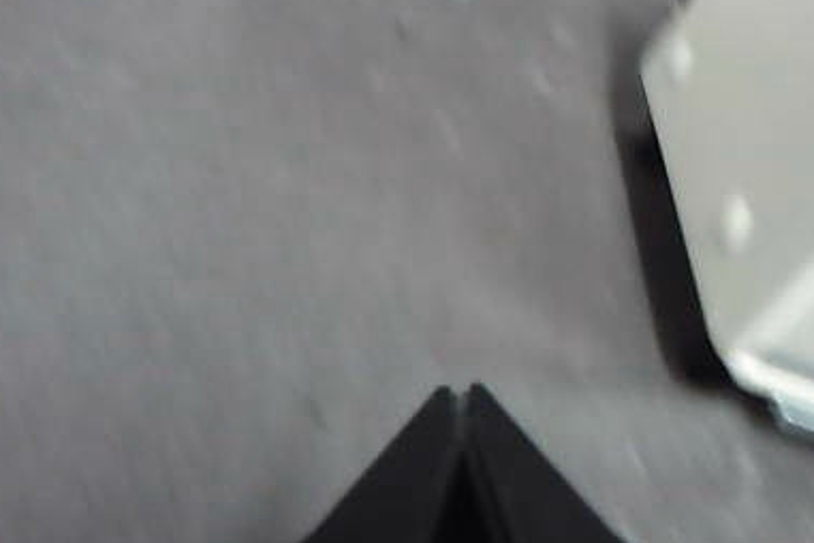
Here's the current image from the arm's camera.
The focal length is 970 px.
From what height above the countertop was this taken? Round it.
20 cm

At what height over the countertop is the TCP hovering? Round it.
12 cm

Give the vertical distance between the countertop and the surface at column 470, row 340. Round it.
0 cm

